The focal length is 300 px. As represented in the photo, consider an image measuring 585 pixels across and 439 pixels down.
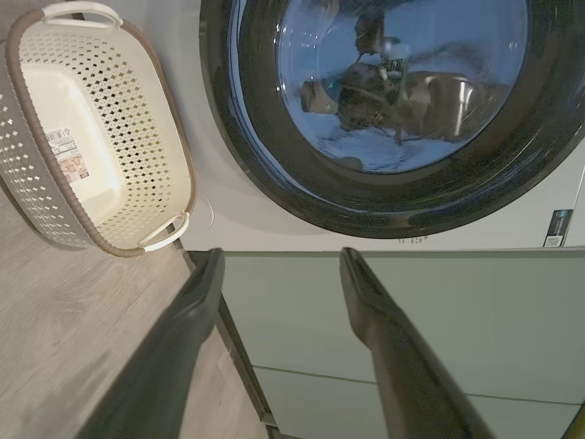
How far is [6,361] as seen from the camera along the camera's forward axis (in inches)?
14.71

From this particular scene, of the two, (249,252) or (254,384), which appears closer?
(249,252)

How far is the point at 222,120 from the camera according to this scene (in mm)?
424

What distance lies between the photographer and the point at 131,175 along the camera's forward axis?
52.3 cm

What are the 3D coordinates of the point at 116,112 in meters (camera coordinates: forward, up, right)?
(0.477, 0.176, -0.291)

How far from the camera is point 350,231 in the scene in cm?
46.5

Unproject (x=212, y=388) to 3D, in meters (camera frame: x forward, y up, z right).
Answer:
(0.853, -0.484, -0.229)

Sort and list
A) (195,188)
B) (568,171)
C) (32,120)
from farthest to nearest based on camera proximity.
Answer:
(195,188), (568,171), (32,120)

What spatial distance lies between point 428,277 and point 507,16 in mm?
391

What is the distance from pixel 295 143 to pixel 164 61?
0.23 meters

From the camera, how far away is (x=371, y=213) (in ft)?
1.48

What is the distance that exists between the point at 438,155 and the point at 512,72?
12.3cm

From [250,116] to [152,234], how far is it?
0.22m

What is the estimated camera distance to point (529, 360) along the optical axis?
589 mm

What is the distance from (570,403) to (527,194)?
55.4 cm

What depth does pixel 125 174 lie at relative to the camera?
52.4 cm

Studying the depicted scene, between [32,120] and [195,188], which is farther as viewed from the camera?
[195,188]

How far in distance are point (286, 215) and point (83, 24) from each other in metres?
0.39

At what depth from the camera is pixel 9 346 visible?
37.7 centimetres

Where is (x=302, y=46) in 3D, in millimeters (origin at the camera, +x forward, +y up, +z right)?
(394, 231, 14)

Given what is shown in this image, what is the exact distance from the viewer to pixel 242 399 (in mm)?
1007

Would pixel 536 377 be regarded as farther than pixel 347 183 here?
Yes

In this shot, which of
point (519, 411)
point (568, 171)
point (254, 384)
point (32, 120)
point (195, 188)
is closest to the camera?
point (32, 120)
